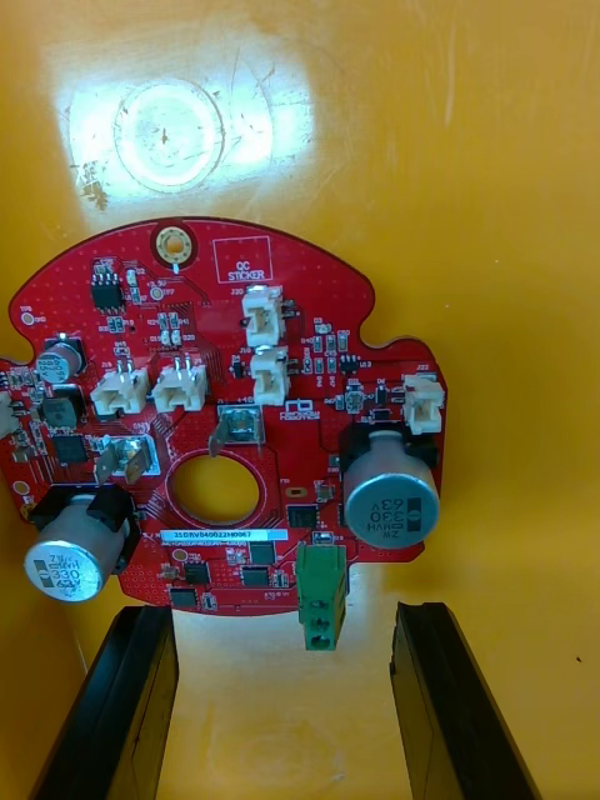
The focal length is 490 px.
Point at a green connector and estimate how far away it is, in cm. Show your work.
Position in the image: (321, 576)
Edge pixels: (321, 545), (321, 649)
Apparent size = 649 − 545 = 104 px
Real size ≈ 2.1 cm
Depth = focal length × real size ÷ apparent size = 490 × 2.1 ÷ 104 = 9.9 cm
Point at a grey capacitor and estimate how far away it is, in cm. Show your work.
Position in the image: (384, 495)
Edge pixels: (391, 431), (391, 548)
Apparent size = 548 − 431 = 117 px
Real size ≈ 2.0 cm
Depth = focal length × real size ÷ apparent size = 490 × 2.0 ÷ 117 = 8.4 cm
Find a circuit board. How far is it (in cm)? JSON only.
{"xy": [153, 306], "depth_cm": 8.6}
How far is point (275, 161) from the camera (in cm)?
9.1
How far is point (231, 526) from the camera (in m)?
0.107
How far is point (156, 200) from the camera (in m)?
0.095
